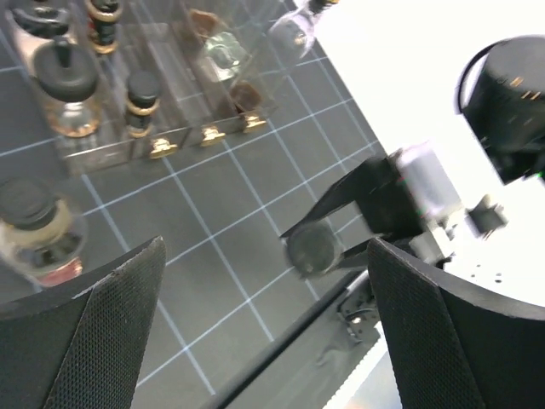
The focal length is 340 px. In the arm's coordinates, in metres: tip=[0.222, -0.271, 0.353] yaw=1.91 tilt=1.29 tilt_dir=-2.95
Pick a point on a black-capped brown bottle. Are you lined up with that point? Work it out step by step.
Black-capped brown bottle: pixel (103, 12)
Where the gripper would land if it went straight down: (151, 307)
Offset right in the picture ≈ -0.119 m
Offset up in the picture ≈ 0.354 m
Picture right, in the arm's axes = (cos(yaw), sin(yaw)) = (cos(1.91), sin(1.91)) = (-0.333, 0.943)
Picture up, in the arm's axes = (-sin(yaw), cos(yaw)) = (-0.943, -0.333)
Move = offset right * picture right + offset up * picture up = -0.119 * (-0.333, 0.943) + 0.354 * (-0.943, -0.333) = (-0.294, -0.230) m
Goal = tip + move = (0.222, -0.271) + (-0.294, -0.230) = (-0.072, -0.501) m
Distance to move = sqrt((-0.294)^2 + (-0.230)^2) = 0.373 m
Lined up (within 0.02 m)? 0.373 >= 0.02, so no
